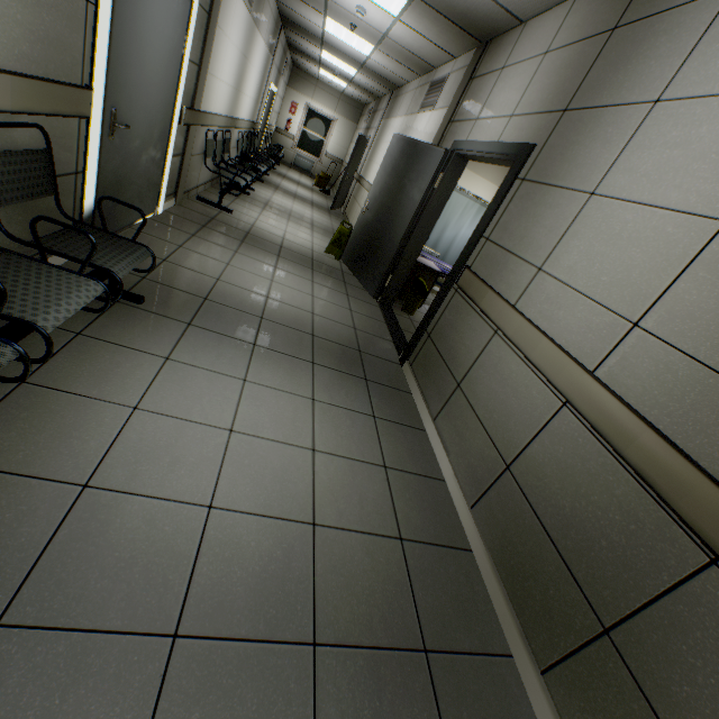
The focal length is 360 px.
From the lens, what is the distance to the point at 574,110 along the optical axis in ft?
8.15

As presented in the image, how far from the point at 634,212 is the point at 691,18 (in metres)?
1.07

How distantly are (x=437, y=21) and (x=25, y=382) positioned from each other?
5.70 meters

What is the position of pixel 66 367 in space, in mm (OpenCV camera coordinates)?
(-1572, 45, 1931)

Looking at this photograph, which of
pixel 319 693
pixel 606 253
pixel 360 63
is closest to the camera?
pixel 319 693

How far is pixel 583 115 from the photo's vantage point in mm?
2387

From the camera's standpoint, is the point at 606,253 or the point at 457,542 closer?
the point at 606,253

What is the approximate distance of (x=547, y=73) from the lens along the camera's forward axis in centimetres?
294

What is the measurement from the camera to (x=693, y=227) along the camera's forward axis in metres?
1.54

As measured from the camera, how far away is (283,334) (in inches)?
128

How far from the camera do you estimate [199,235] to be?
4359 mm

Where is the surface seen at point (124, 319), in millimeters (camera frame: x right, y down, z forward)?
(-1612, -273, 2463)

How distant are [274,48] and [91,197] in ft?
27.9

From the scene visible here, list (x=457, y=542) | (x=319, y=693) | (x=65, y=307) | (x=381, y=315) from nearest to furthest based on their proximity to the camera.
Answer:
(x=319, y=693)
(x=65, y=307)
(x=457, y=542)
(x=381, y=315)

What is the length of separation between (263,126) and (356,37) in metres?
5.30

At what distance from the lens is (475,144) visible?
373 centimetres

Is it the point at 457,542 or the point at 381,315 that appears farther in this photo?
the point at 381,315

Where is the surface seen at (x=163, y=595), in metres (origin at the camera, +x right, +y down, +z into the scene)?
(-0.71, 0.85, 1.29)

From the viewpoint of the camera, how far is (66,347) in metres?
2.04

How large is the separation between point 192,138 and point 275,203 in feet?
10.6

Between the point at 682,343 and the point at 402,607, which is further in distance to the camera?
the point at 402,607

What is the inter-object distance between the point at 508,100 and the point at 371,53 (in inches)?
210

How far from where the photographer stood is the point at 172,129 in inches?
154
